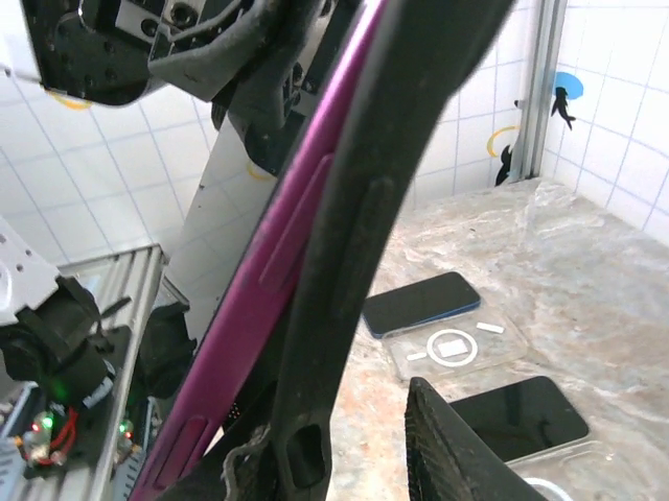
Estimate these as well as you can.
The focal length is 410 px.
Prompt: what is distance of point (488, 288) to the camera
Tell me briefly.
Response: Estimated at 21 inches.

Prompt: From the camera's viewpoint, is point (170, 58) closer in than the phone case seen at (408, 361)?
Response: yes

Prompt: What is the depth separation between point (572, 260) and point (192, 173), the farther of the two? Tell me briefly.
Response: Close to 5 inches.

